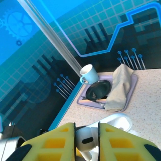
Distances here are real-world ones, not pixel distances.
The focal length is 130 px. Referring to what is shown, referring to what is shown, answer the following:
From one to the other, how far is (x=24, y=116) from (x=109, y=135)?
702mm

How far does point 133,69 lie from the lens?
69.0 centimetres

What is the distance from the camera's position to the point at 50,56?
31.33 inches

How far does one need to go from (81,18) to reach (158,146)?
23.32 inches

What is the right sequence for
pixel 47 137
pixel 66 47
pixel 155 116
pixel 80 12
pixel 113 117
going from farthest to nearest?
pixel 66 47, pixel 80 12, pixel 155 116, pixel 113 117, pixel 47 137

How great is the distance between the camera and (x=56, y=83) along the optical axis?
2.687 feet

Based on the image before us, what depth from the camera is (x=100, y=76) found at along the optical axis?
2.649 ft

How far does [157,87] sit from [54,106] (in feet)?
1.86

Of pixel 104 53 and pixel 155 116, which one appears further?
pixel 104 53

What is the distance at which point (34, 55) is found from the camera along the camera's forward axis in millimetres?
730

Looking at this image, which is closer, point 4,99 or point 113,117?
point 113,117

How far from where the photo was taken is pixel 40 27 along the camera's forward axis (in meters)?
0.75

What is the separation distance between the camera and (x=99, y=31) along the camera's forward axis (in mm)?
620

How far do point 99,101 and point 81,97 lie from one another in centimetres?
14.0

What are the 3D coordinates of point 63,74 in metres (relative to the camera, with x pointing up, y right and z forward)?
(0.038, -0.107, 0.860)

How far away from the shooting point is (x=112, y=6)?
1.661ft

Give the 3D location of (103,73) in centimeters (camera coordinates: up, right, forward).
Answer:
(4.3, 14.7, 82.1)
